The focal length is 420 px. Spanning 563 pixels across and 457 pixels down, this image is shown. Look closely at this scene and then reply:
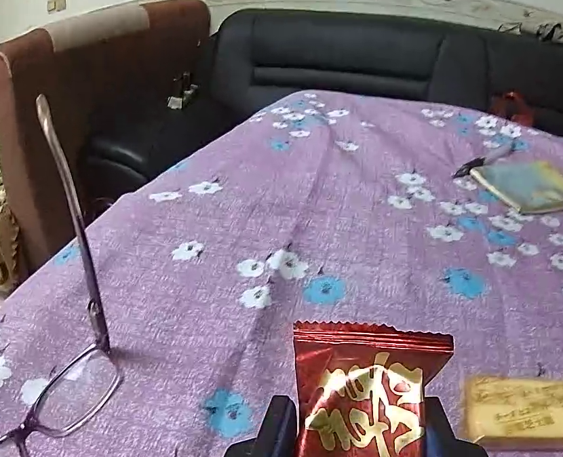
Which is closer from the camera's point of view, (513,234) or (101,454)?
(101,454)

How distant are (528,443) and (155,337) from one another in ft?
0.633

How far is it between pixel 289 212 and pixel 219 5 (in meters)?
1.664

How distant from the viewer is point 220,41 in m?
1.461

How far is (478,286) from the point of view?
0.236m

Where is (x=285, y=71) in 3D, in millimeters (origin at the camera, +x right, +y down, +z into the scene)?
(-1, -557, 1407)

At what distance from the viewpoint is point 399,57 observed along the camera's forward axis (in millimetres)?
1264

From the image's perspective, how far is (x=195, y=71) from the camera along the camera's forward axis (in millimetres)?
1528

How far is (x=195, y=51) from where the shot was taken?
1552 millimetres

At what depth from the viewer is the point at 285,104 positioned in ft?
1.824

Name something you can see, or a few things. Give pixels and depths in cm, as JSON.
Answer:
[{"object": "purple flowered tablecloth", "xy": [360, 238], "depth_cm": 28.2}]

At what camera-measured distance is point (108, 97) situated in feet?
4.035

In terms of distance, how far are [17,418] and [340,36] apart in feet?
4.636

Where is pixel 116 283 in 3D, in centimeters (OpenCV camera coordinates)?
(-10.6, 3.1, 24.9)

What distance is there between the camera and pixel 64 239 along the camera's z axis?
121.5 centimetres

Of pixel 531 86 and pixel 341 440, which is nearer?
pixel 341 440

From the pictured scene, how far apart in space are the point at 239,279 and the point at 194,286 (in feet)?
0.091

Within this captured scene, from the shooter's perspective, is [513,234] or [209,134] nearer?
[513,234]
